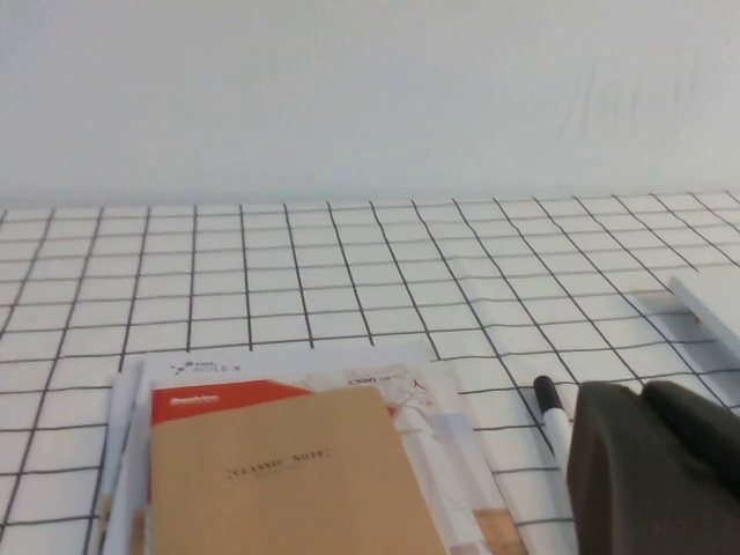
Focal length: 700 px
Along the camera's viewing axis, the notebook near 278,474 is 386 mm out.
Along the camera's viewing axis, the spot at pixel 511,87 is 741 mm out.
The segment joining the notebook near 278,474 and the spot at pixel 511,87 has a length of 515 mm.
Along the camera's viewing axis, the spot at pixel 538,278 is 653 mm out.
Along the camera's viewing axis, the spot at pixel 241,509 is 367 mm out.
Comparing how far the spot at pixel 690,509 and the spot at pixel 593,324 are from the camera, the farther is the spot at pixel 593,324.
